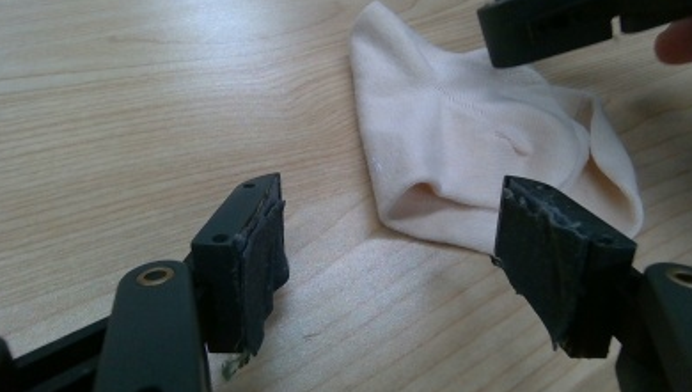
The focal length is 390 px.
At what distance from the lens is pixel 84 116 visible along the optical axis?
4.97 inches

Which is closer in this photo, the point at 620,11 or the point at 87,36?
the point at 620,11

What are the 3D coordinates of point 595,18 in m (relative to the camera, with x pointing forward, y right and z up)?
(0.128, 0.085, 0.060)

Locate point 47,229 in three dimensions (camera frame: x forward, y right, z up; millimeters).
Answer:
(105, -81, -9)

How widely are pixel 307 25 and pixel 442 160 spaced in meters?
0.09

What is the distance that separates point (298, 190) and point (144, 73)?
73 millimetres

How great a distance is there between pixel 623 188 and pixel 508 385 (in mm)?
94

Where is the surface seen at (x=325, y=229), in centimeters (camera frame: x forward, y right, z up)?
(11.8, -0.6, -1.0)

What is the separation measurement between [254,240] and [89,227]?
6.5cm

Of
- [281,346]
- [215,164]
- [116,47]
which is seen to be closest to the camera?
[281,346]

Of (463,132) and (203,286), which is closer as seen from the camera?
(203,286)

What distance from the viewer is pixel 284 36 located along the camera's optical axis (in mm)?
162

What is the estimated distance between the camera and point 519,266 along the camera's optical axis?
85 mm

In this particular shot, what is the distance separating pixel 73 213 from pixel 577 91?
20.0cm

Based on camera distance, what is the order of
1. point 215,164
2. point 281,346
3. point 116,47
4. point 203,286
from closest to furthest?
point 203,286, point 281,346, point 215,164, point 116,47

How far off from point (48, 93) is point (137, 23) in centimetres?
4.5

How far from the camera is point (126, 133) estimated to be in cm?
12.5

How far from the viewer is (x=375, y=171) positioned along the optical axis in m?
0.13

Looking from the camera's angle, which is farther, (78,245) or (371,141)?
(371,141)

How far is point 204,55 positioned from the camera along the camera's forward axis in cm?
14.9

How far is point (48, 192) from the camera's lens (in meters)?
0.11

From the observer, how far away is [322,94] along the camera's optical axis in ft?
0.48

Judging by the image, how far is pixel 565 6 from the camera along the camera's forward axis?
12.8 cm
